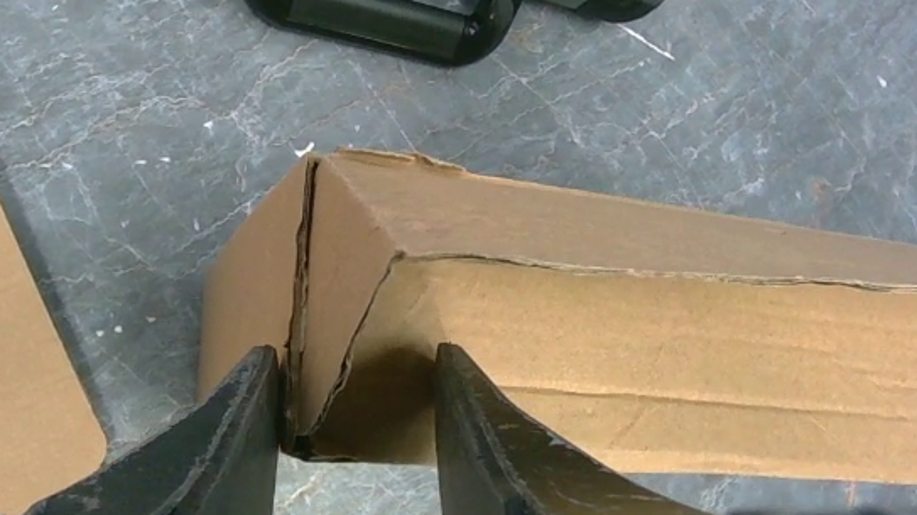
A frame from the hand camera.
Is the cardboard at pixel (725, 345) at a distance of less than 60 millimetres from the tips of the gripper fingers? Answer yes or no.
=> No.
